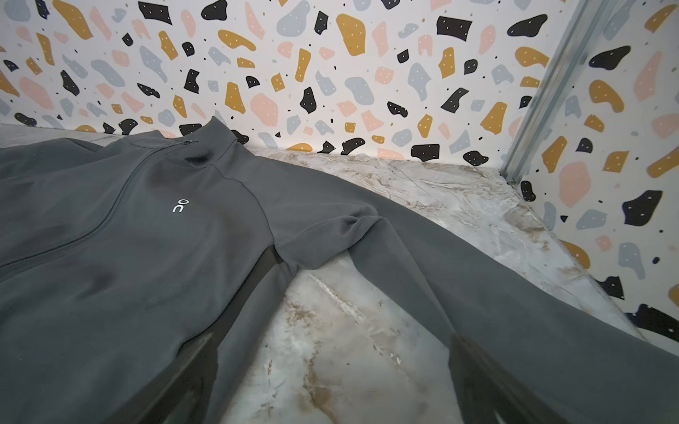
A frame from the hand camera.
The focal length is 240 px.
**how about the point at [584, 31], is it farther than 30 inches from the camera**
No

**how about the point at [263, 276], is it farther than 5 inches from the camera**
Yes

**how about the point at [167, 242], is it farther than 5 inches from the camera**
Yes

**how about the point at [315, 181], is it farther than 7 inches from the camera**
Yes

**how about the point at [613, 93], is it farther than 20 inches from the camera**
No

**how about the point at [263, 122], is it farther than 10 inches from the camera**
Yes

